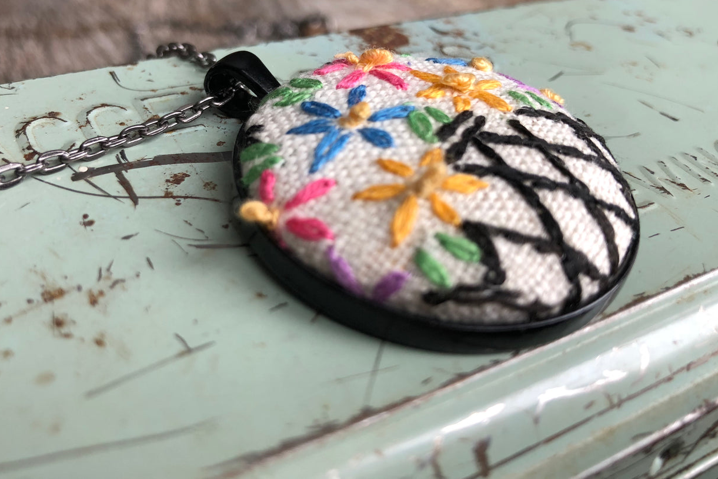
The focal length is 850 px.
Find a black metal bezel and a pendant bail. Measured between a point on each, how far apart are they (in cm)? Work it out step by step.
Black metal bezel: at (399, 319), depth: about 6.0 cm
Pendant bail: at (244, 76), depth: about 8.0 cm
Difference in the image plane: about 2.3 cm
Depth difference = 8.0 - 6.0 = 2.0 cm
Total distance = sqrt(difference in the image plane^2 + depth difference^2) = sqrt(2.3^2 + 2.0^2) = 3.0 cm
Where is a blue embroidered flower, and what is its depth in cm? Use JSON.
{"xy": [344, 123], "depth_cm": 6.7}
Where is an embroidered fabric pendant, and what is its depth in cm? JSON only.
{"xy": [434, 202], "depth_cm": 6.1}
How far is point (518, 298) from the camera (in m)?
0.060
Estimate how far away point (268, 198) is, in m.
0.065
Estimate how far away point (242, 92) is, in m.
0.082
